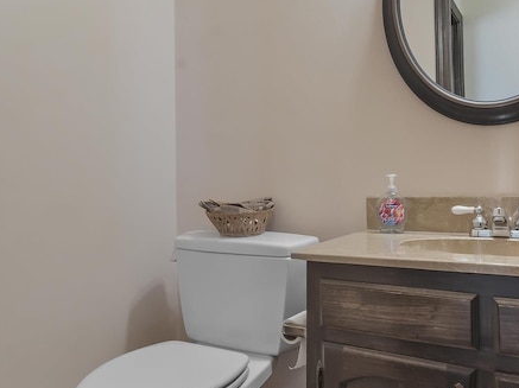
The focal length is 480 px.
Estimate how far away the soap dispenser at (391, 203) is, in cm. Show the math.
Endpoints: (392, 173), (391, 233)
Actual size: about 18.1 cm
Size in the image = sqrt((392 - 391)^2 + (233 - 173)^2) = 60 px
Depth = focal length * actual size / size in the image = 480 * 18.1 / 60 = 144.8 cm
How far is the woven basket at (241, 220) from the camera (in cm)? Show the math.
Endpoints: (200, 206), (274, 204)
Actual size: about 24.4 cm
Size in the image = sqrt((274 - 200)^2 + (206 - 204)^2) = 74 px
Depth = focal length * actual size / size in the image = 480 * 24.4 / 74 = 158.3 cm
